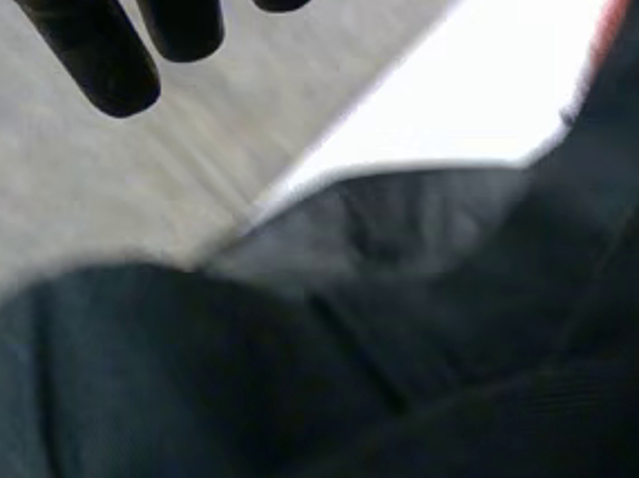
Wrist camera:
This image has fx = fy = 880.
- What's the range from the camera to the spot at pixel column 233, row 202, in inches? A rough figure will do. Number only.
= 26
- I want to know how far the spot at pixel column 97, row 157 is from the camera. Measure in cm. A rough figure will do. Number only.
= 61
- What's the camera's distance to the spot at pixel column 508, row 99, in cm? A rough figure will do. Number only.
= 57
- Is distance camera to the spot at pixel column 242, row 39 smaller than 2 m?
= Yes.
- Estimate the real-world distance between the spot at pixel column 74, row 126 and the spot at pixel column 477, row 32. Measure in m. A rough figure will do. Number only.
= 0.29
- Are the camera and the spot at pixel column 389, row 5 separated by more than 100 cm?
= No.
